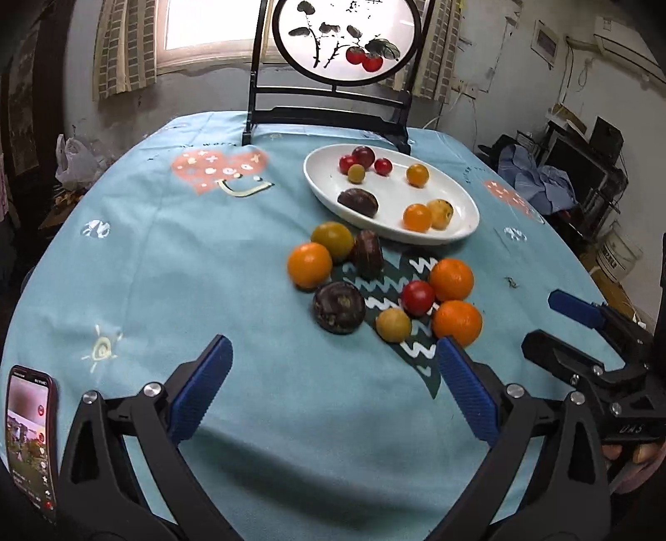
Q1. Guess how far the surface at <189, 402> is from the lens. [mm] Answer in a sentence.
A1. Looking through the camera, the surface at <189, 402> is about 65 millimeters away.

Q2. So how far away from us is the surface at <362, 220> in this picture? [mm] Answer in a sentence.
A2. The distance from the camera to the surface at <362, 220> is 250 millimeters.

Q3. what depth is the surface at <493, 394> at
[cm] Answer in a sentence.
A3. The camera sees the surface at <493, 394> at a depth of 6.3 centimeters.

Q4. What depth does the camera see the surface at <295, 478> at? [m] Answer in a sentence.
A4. Seen from the camera, the surface at <295, 478> lies at a depth of 0.111 meters.

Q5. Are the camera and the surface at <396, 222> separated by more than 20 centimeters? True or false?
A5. True

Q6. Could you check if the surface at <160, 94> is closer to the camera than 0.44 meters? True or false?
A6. False

